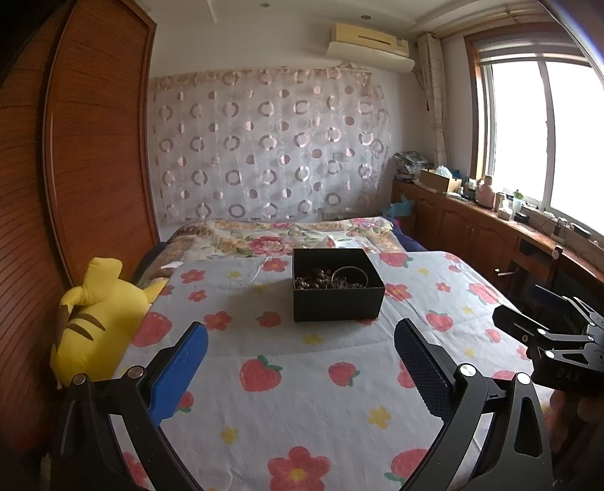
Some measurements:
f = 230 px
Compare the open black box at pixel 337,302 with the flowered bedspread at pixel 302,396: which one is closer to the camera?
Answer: flowered bedspread
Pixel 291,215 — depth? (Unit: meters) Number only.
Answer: 2.22
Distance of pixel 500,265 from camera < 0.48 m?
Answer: no
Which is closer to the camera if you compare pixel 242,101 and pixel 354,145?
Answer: pixel 242,101
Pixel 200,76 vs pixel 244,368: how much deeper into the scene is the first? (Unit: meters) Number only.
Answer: 1.23
